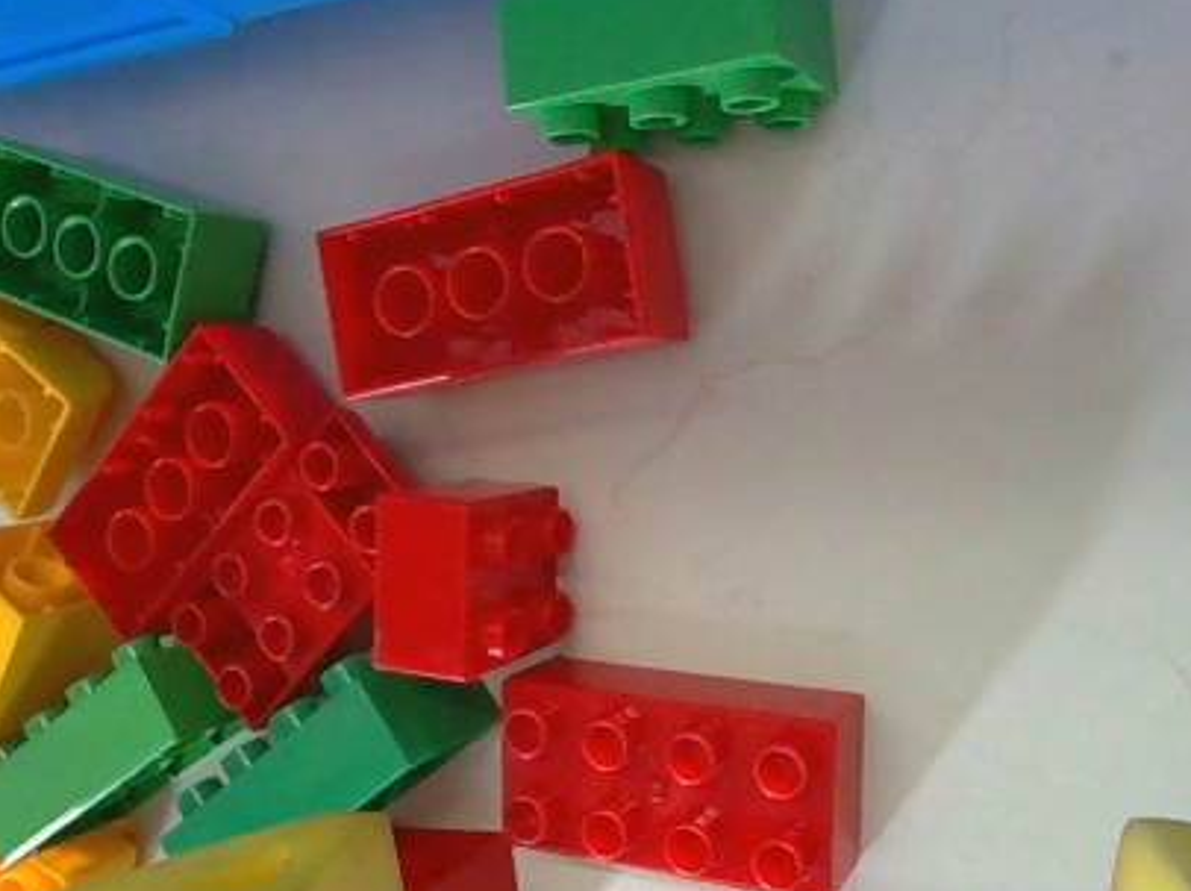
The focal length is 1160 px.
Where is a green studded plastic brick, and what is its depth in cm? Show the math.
Position in the image: (683, 39)
Opposite edges: (505, 72), (830, 21)
Span in the image = √((830 − 505)² + (72 − 21)²) = 329 px
Actual span ≈ 5.4 cm
Depth = focal length × actual span ÷ span in the image = 1160 × 5.4 ÷ 329 = 19.0 cm
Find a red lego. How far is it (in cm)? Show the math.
Position in the image: (710, 780)
Opposite edges: (504, 757), (860, 800)
Span in the image = √((860 − 504)² + (800 − 757)²) = 359 px
Actual span ≈ 6.5 cm
Depth = focal length × actual span ÷ span in the image = 1160 × 6.5 ÷ 359 = 21.0 cm
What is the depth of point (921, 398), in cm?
19.9
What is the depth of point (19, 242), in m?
0.24
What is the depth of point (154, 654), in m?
0.23
